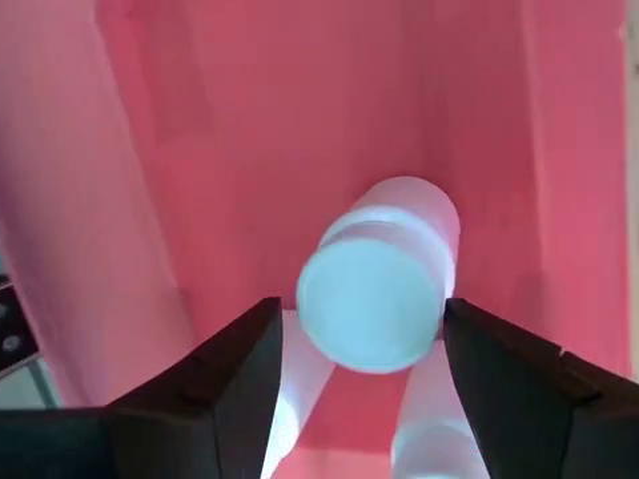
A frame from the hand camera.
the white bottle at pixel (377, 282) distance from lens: 0.102 metres
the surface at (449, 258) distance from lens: 0.122 metres
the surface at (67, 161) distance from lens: 0.173 metres
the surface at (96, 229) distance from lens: 0.184 metres
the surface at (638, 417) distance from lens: 0.048 metres
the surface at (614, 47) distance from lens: 0.131 metres
